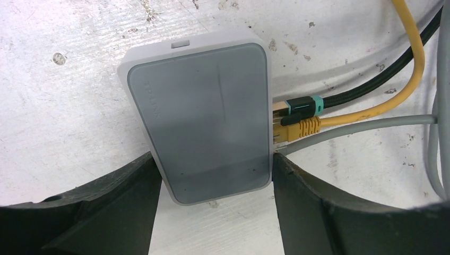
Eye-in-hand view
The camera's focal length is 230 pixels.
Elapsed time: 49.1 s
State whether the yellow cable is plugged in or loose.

plugged in

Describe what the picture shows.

A grey box-like device with a pale rim lies on a scuffed white surface between two dark gripper fingers, with black, yellow and grey cables on its right side.

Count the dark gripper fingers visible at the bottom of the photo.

two

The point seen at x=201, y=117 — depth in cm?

11.8 centimeters

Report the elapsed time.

49.1 s

